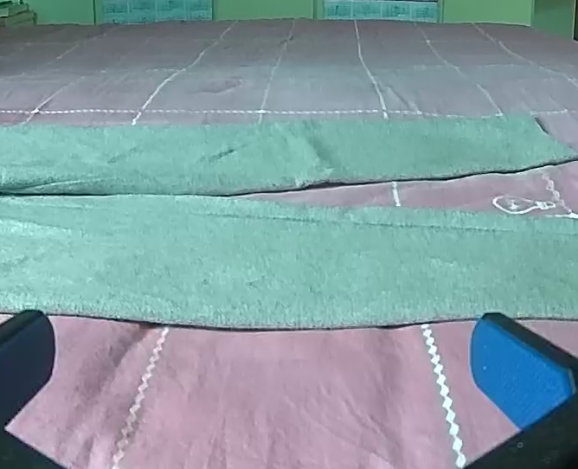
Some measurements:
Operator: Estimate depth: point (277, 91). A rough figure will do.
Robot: 88 centimeters
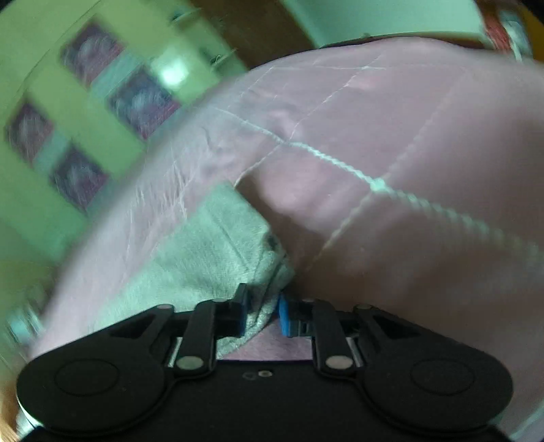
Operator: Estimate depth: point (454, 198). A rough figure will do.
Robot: 10 centimeters
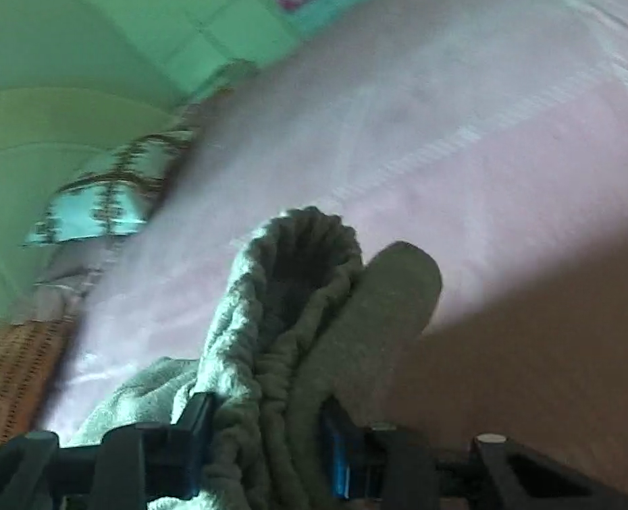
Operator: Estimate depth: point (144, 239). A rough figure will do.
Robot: 93 centimeters
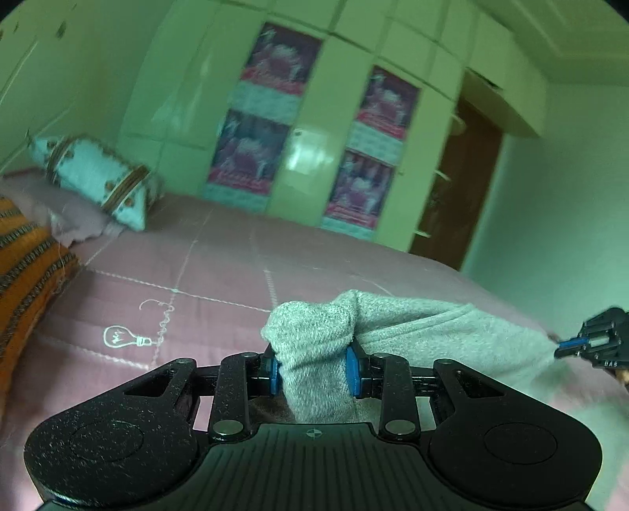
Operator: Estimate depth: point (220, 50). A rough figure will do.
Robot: 127 centimeters
